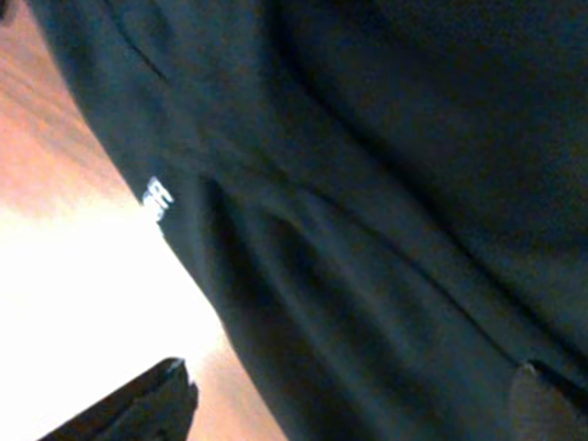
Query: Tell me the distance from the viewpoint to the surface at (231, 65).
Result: Around 22 centimetres.
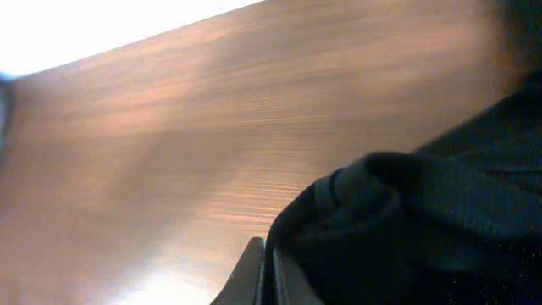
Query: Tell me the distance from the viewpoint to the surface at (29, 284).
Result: Around 40 centimetres.
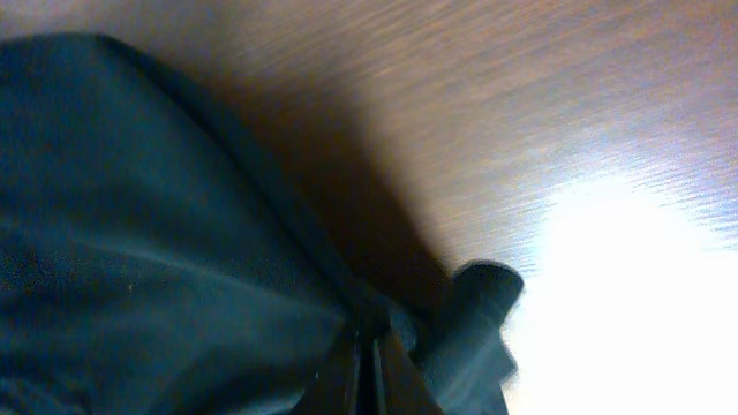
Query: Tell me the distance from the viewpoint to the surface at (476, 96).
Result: Around 22 centimetres.
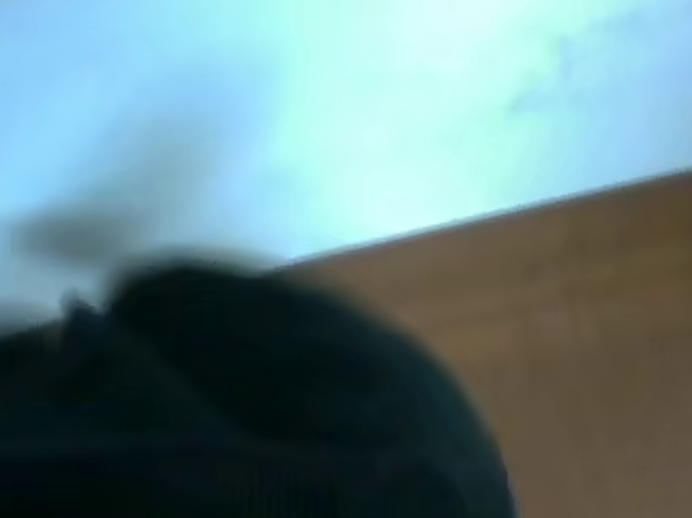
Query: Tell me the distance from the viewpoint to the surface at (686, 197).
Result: Around 63 centimetres.
